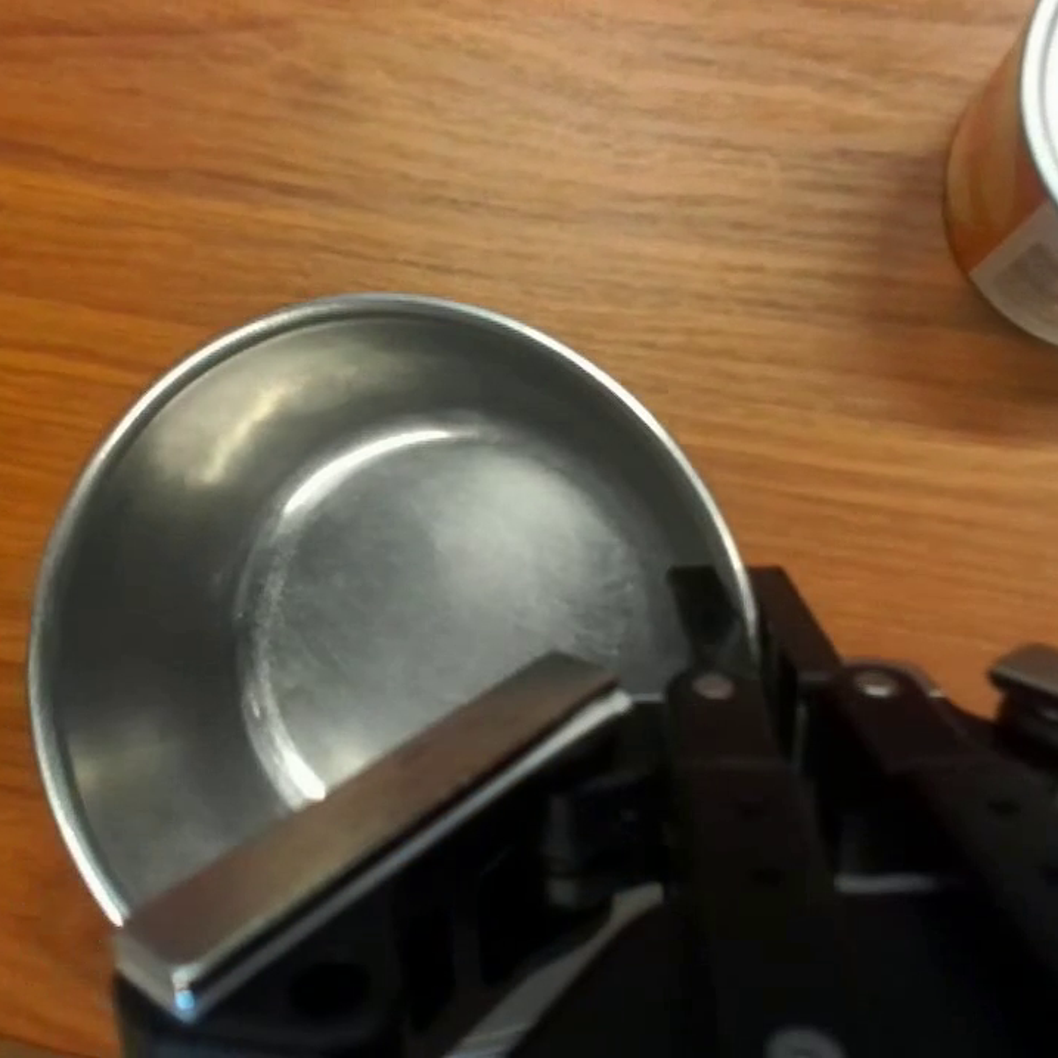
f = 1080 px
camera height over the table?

It's 24.1 centimetres up.

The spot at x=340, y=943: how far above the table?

It's 15.7 centimetres up.

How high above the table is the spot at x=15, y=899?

Its height is 0.0 centimetres.

